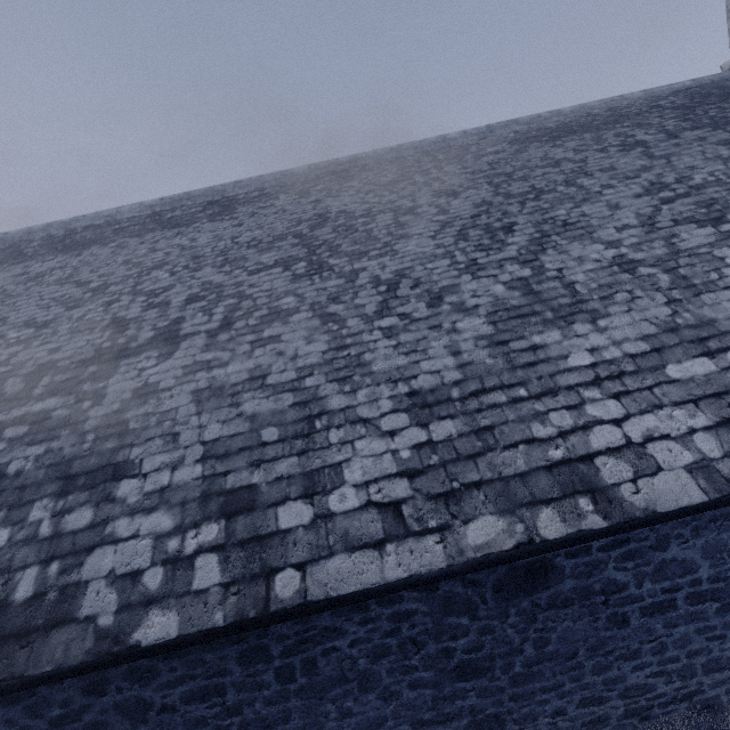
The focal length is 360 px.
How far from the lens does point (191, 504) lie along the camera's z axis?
3.91m

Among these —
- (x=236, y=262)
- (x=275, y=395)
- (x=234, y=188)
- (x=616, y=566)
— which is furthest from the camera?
(x=234, y=188)

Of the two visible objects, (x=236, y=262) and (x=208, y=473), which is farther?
(x=236, y=262)

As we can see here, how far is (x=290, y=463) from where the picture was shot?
13.3ft

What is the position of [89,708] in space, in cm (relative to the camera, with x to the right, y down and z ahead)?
(-256, 320, 340)

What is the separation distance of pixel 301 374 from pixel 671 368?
14.5 ft

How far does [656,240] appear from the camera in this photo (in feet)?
18.5

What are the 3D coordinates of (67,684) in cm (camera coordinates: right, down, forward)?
(-273, 294, 336)

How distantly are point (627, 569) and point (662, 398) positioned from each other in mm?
1826

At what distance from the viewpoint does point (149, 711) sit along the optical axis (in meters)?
3.44

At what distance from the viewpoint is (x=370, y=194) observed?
26.0 ft

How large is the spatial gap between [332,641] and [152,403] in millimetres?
3563

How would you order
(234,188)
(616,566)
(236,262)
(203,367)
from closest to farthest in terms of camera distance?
1. (616,566)
2. (203,367)
3. (236,262)
4. (234,188)

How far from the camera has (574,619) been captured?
3.61 meters

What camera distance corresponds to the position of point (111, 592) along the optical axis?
3.46 meters

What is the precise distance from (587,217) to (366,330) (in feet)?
14.4

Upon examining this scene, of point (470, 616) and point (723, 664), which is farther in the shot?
point (723, 664)

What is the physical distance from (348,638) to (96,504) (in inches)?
120

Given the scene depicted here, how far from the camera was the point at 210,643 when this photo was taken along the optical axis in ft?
11.2

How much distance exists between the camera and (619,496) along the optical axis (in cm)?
343

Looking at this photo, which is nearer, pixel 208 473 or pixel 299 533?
pixel 299 533

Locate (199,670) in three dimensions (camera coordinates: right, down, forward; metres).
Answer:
(-1.56, 2.86, 3.42)

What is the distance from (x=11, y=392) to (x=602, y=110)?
1345 centimetres
